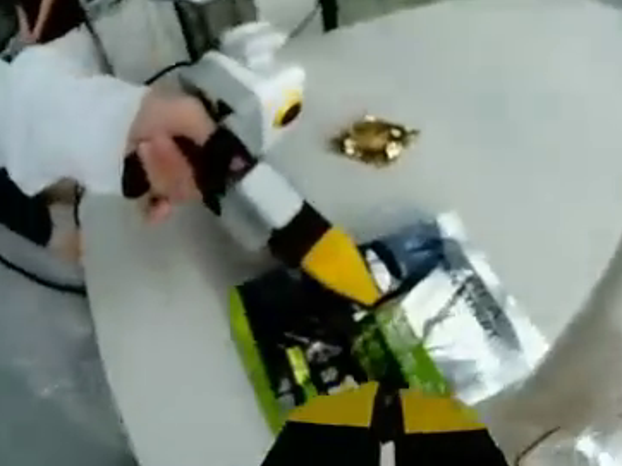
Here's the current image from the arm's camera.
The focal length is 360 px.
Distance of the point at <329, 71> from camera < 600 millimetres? Yes.
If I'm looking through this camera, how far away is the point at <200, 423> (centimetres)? Roughly 18.7 centimetres.
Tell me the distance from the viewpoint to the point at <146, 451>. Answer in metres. Roughly 0.179 metres.
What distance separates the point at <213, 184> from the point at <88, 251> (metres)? Roughly 0.190 metres.
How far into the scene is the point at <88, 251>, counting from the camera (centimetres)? Roughly 30.0 centimetres.
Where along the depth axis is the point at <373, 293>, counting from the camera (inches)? Roughly 7.9 inches.
